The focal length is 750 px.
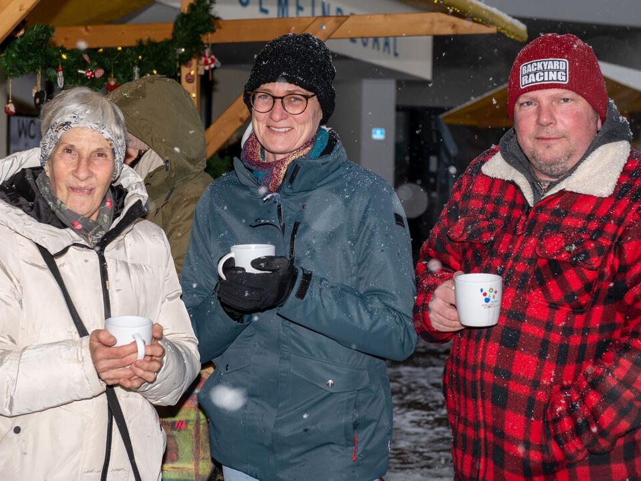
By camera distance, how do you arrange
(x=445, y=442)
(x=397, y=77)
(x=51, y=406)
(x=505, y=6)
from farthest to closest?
1. (x=505, y=6)
2. (x=397, y=77)
3. (x=445, y=442)
4. (x=51, y=406)

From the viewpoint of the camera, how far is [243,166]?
2683 millimetres

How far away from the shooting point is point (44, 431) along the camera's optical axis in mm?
2154

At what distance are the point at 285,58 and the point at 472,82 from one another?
746 inches

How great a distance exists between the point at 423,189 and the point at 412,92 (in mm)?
2668

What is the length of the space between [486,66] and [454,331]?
61.8ft

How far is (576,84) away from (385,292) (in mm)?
940

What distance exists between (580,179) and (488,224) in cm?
36

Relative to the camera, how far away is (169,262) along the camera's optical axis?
2562 millimetres

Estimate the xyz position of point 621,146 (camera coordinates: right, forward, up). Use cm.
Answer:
(98, 247, 31)

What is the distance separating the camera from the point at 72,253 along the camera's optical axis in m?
2.27

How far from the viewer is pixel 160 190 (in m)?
3.65

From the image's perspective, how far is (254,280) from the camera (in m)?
2.22

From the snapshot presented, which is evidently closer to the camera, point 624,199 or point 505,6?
point 624,199

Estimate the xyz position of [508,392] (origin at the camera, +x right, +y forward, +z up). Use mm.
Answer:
(611, 2454, -495)

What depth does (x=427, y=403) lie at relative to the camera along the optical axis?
7.10 metres

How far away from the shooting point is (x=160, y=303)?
8.21 ft

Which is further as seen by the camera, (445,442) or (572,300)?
(445,442)

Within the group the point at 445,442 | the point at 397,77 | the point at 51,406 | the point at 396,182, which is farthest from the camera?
the point at 396,182

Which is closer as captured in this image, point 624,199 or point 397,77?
point 624,199

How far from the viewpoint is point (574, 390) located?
7.67ft

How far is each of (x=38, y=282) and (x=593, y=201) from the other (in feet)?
5.66

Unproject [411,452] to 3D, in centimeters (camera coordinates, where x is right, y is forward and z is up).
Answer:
(70, 578, -162)
